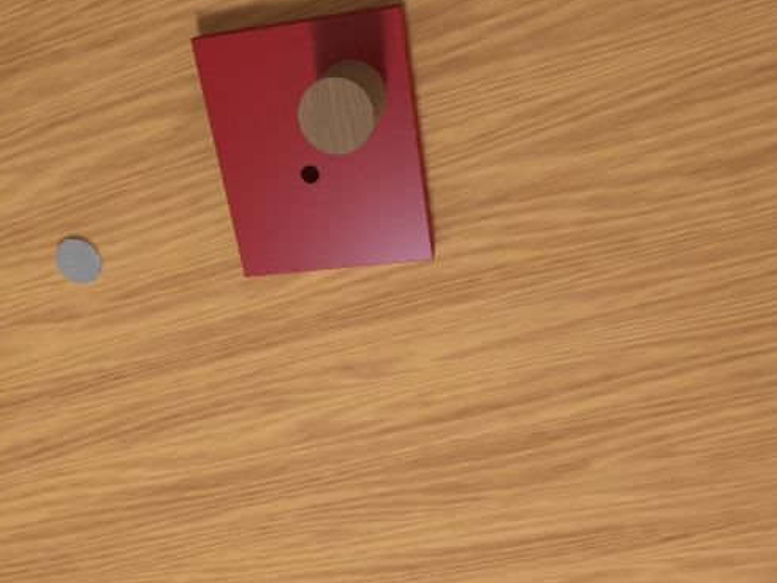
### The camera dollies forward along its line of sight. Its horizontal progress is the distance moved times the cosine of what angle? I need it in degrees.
65

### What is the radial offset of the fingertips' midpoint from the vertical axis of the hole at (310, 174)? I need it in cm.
6

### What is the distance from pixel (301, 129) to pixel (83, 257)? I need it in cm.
15

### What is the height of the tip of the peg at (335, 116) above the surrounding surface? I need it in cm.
4

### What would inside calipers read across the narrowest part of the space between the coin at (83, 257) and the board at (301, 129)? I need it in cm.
7

